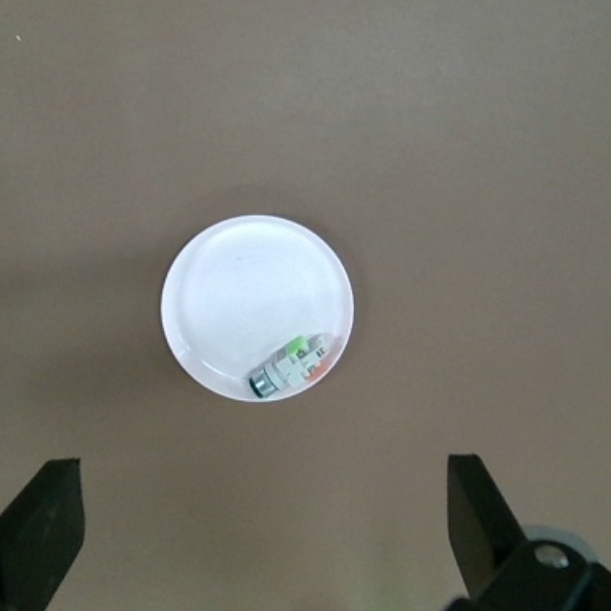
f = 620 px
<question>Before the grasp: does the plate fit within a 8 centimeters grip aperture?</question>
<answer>No</answer>
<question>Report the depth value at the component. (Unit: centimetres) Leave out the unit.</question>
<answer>58.9</answer>
